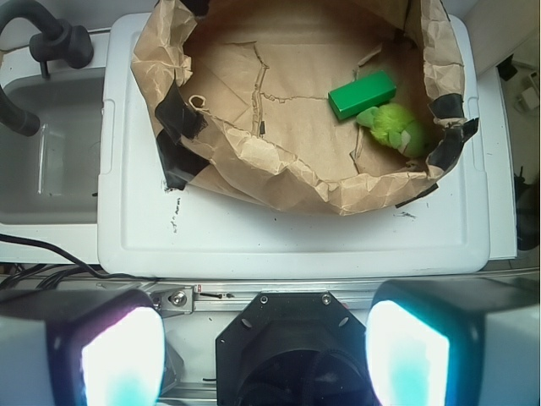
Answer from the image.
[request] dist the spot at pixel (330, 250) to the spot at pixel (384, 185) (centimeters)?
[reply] 10.9 cm
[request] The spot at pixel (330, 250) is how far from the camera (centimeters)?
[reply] 29.0 cm
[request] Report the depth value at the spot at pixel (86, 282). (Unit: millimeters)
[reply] 303 mm
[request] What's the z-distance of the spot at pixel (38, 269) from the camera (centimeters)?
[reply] 30.9 cm
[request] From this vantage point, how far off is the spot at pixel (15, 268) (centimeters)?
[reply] 31.1 cm
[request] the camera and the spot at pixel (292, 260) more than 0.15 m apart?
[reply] yes
